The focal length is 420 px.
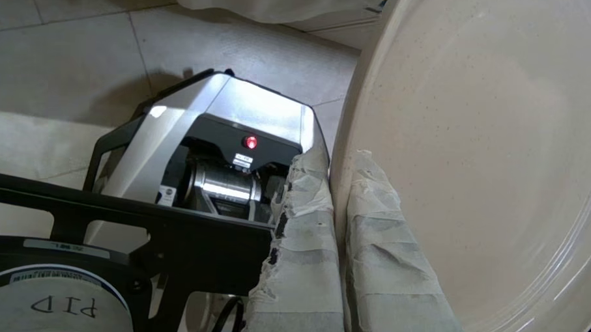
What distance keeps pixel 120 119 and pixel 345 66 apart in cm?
63.0

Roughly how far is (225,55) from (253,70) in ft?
0.269

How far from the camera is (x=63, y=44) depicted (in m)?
0.956

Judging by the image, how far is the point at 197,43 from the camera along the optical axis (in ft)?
3.517

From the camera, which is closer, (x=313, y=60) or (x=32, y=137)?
(x=32, y=137)

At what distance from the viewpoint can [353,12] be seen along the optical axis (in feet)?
2.691

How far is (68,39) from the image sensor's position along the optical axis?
95.8 centimetres

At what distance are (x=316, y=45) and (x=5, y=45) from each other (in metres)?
0.733

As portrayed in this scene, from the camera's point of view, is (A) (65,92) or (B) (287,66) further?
(B) (287,66)

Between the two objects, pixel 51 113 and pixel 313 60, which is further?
pixel 313 60

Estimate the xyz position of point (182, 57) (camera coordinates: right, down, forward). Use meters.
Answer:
(-0.279, -0.267, 1.066)

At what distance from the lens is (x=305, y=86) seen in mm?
1213

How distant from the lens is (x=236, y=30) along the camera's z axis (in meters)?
1.098

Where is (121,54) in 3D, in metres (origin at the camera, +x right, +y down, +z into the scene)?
(-0.405, -0.260, 1.009)

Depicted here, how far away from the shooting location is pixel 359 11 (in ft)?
2.673

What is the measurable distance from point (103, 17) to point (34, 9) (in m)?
0.134

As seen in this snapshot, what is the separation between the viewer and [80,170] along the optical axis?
1019mm

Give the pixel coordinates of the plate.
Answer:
(520,145)
